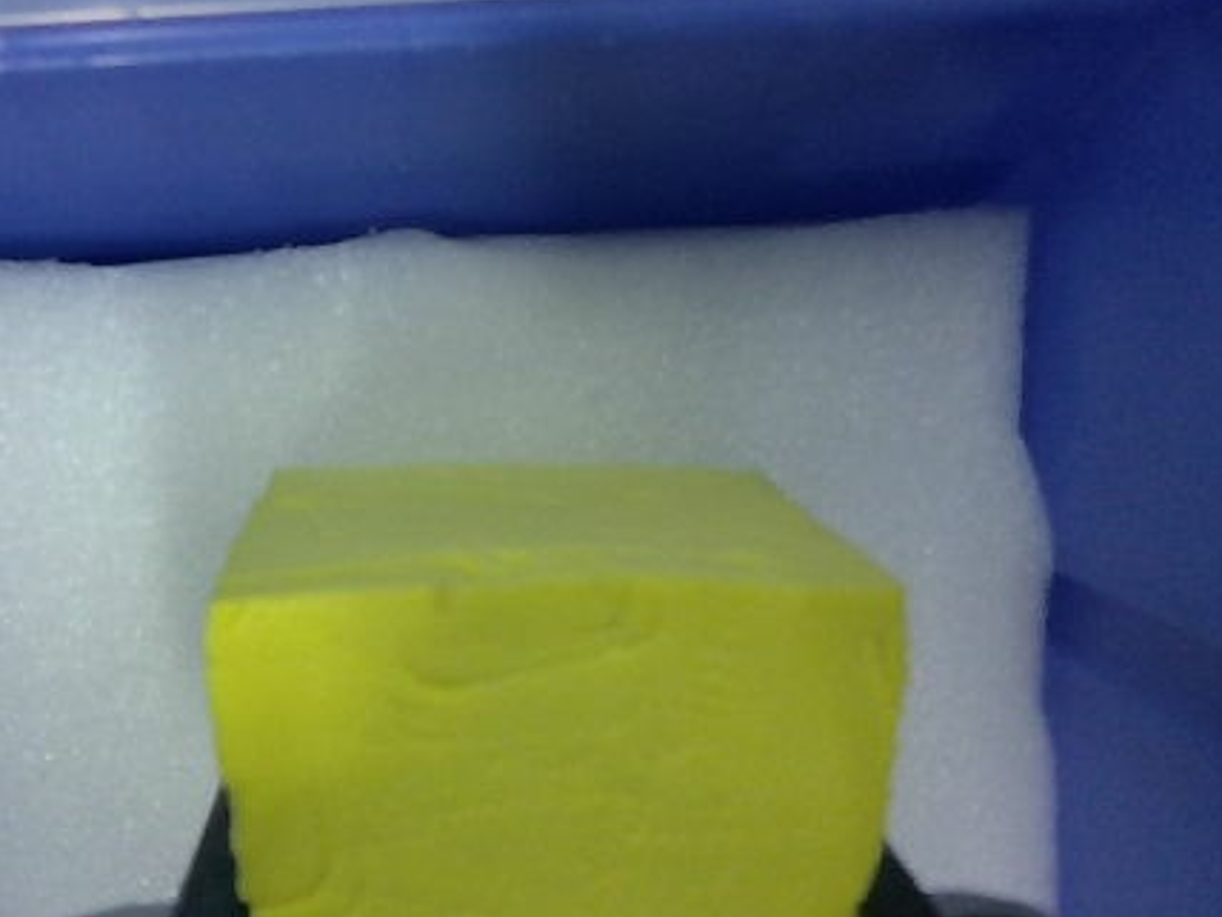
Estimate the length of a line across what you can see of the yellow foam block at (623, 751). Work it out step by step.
True size: about 6.3 cm
Edge pixels: (221, 751), (892, 751)
Apparent size = 892 - 221 = 671 px
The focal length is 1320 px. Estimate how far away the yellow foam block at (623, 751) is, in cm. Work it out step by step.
Depth = focal length * true size / apparent size = 1320 * 6.3 / 671 = 12.4 cm
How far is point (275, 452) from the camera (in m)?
0.181
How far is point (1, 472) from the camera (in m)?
0.180
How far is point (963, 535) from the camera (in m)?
0.182
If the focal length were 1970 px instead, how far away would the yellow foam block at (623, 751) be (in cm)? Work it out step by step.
Depth = focal length * true size / apparent size = 1970 * 6.3 / 671 = 18.5 cm
